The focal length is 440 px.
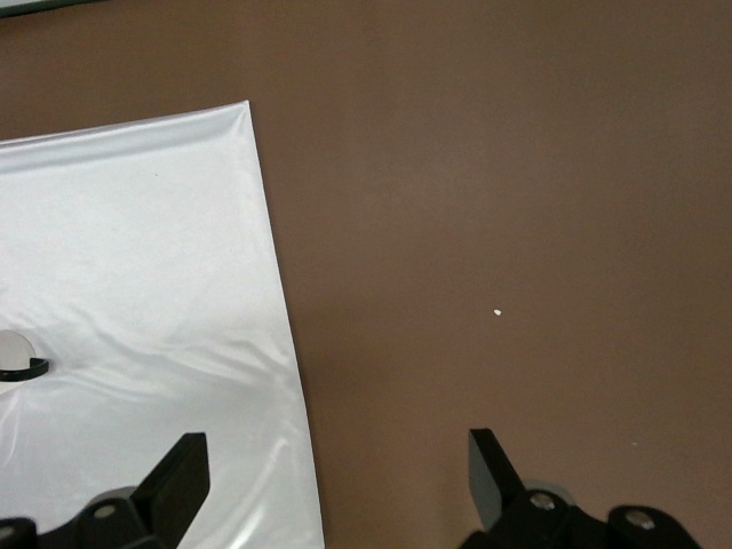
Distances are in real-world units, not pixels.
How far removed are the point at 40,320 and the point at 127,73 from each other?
0.379 metres

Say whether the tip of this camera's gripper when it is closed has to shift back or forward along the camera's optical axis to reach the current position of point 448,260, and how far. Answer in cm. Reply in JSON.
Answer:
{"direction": "forward", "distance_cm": 47.7}

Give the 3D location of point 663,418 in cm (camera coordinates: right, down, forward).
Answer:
(44.7, 21.5, 66.4)

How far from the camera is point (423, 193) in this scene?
632 millimetres

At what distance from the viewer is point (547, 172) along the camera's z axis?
630mm

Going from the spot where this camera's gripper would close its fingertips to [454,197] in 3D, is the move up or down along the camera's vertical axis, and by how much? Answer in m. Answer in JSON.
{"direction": "up", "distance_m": 0.173}

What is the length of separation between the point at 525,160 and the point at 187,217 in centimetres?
49.0

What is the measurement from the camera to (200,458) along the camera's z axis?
145 mm

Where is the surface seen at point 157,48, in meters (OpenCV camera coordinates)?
(-0.295, -0.318, 0.612)

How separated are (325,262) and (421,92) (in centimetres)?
27.6

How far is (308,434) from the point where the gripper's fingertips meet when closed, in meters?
0.533

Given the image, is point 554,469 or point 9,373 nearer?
point 9,373

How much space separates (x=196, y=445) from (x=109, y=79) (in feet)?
2.151

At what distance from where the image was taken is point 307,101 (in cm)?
62.0

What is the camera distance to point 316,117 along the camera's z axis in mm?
622

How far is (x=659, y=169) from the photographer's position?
0.630 meters

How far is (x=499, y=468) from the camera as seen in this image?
12.1cm

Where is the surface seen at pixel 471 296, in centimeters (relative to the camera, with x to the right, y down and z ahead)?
(15.0, 3.0, 64.6)

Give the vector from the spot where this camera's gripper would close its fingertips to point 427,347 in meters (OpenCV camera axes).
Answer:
(0.097, 0.044, 0.488)

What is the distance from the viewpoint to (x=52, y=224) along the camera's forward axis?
24.83 inches

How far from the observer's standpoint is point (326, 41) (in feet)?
2.010

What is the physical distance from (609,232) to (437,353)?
0.305 m

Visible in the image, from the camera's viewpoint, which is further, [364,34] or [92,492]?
[92,492]

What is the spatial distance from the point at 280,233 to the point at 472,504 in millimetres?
503
